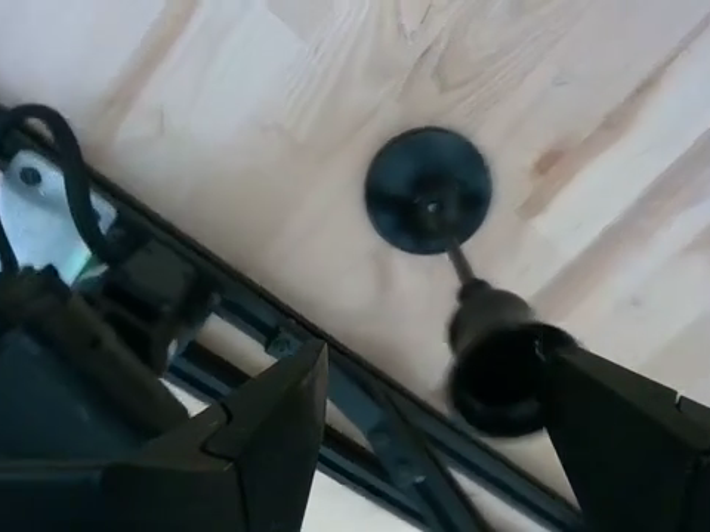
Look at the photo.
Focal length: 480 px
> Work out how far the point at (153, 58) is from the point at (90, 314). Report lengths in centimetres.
~15.3 centimetres.
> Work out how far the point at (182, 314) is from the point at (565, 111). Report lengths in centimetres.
~22.3 centimetres.
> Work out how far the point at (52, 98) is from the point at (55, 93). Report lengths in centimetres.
~0.3 centimetres.
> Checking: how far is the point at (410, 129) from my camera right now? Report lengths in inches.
~9.9 inches.
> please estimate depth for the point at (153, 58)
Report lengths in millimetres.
~240 millimetres.
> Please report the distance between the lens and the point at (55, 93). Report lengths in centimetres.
~24.6 centimetres.
